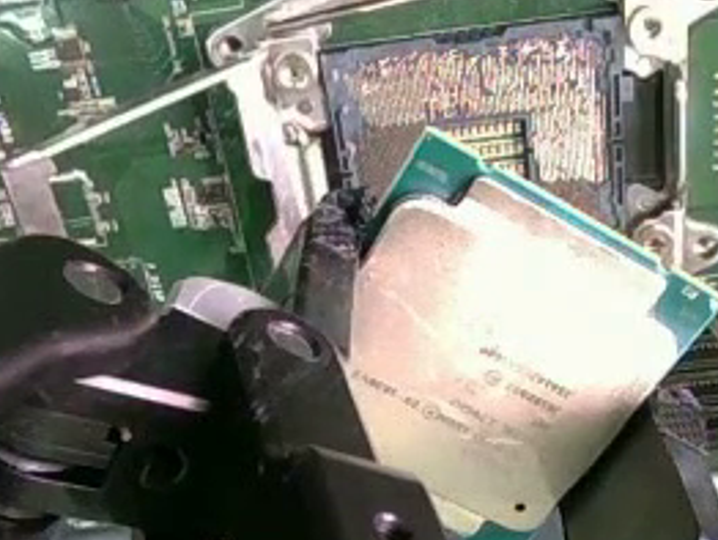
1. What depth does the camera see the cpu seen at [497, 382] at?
I'd estimate 5.6 in.
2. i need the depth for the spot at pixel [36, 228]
Around 9.6 in.
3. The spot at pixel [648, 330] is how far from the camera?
Depth: 5.4 in.
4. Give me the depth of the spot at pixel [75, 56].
8.9 in, roughly.
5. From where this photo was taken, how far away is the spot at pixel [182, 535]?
Maybe 4.4 in.
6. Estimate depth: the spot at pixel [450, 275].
Close to 5.5 in.
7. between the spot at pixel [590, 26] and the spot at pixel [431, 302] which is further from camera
The spot at pixel [590, 26] is the more distant one.
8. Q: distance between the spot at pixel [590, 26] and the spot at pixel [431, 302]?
Somewhere around 3.9 in.
